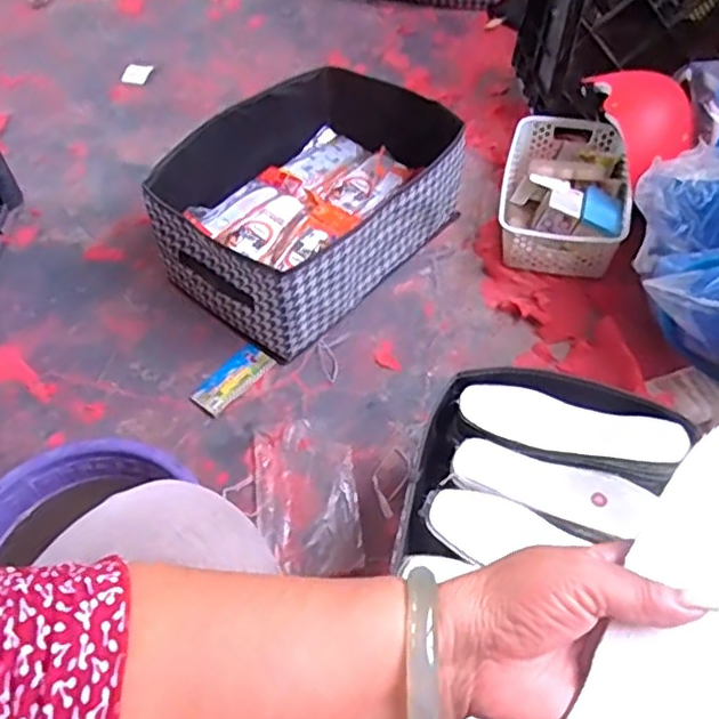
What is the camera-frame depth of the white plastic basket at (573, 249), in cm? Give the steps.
Opposite edges: (564, 118), (564, 276)
True span across the view ≈ 26.3 cm
Span in pixels = 276 - 118 = 158 px
Focal length ≈ 690 px
Distance from the camera = focal length * true span / span in pixels = 690 * 26.3 / 158 = 114.9 cm
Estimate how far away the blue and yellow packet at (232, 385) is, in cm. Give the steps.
Opposite edges: (199, 407), (263, 352)
True span across the view ≈ 12.2 cm
Span in pixels = sqrt((263 - 199)^2 + (407 - 352)^2) = 84 px
Distance from the camera = focal length * true span / span in pixels = 690 * 12.2 / 84 = 100.2 cm
